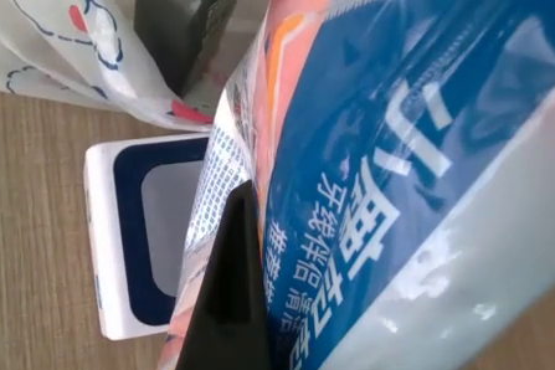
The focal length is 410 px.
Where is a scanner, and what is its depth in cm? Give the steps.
Position in the image: (132, 236)
Edge pixels: (145, 138), (145, 335)
Size in the image = 335 - 138 = 197 px
Actual size: about 9.4 cm
Distance from the camera = focal length * actual size / size in the image = 410 * 9.4 / 197 = 19.6 cm
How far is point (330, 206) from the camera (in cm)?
6.9
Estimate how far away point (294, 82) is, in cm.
7.7
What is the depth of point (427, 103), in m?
0.052
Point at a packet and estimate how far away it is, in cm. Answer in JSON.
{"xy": [424, 186], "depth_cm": 5.3}
